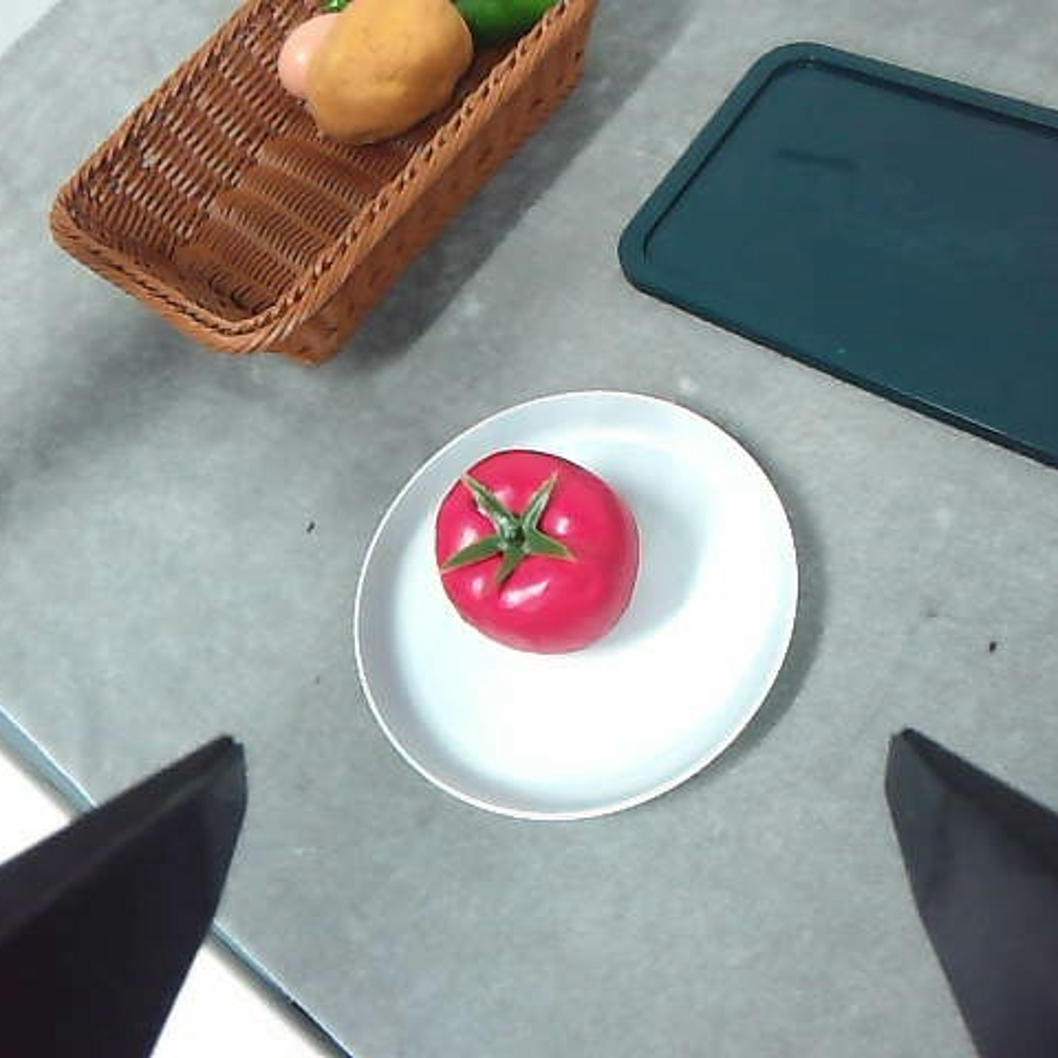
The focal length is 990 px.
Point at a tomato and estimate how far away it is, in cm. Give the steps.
Position in the image: (536, 538)
Opposite edges: (441, 504), (628, 598)
Span in pixels = sqrt((628 - 441)^2 + (598 - 504)^2) = 209 px
Physical span: about 8.3 cm
Distance from the camera = focal length * physical span / span in pixels = 990 * 8.3 / 209 = 39.3 cm
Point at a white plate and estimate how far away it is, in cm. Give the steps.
Position in the image: (536, 737)
Opposite edges: (355, 606), (794, 606)
Span in pixels = 794 - 355 = 439 px
Physical span: about 18.4 cm
Distance from the camera = focal length * physical span / span in pixels = 990 * 18.4 / 439 = 41.5 cm
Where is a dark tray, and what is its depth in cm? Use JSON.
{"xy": [1030, 274], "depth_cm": 42.5}
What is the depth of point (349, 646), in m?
0.440
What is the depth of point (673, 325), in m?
0.468
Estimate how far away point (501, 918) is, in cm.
37.2
